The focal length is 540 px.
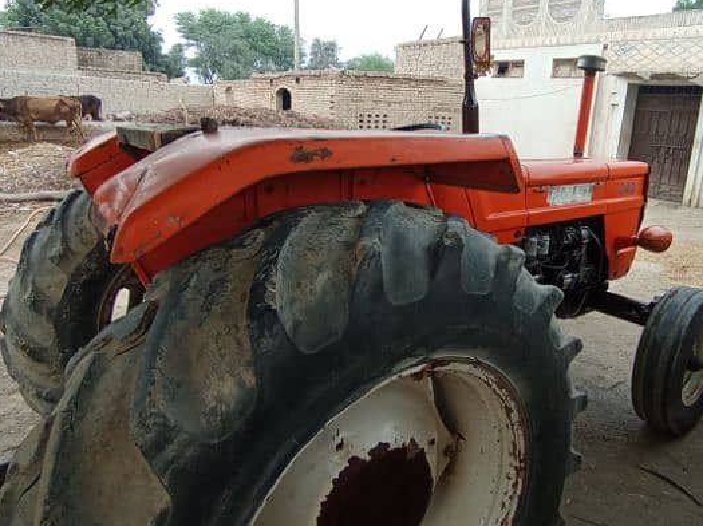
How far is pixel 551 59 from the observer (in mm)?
11953

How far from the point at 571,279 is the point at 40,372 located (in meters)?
2.20

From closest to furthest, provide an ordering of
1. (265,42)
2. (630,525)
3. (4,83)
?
(630,525) → (4,83) → (265,42)

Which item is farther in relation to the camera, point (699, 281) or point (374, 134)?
point (699, 281)

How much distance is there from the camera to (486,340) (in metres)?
1.17

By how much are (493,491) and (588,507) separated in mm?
949

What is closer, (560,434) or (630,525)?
(560,434)

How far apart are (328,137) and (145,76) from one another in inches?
836

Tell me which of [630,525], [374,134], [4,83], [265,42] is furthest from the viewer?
[265,42]

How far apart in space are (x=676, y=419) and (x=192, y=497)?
7.91 ft

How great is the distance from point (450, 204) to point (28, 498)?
1332 mm

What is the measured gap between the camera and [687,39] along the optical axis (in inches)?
363

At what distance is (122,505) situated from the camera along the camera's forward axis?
883mm

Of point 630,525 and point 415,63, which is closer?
point 630,525

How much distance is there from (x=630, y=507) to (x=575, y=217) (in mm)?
1243

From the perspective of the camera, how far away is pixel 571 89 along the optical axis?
11672mm

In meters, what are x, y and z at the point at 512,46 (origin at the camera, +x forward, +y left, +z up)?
(12.75, -4.04, 5.45)

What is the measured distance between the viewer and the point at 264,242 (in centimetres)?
107

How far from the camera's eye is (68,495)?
0.89 metres

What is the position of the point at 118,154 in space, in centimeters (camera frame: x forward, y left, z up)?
(195, 80, 38)

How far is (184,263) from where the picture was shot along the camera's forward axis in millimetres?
1111

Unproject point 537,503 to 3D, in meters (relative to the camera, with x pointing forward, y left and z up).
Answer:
(1.43, -0.50, -0.63)

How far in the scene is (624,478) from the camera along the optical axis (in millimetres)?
2282
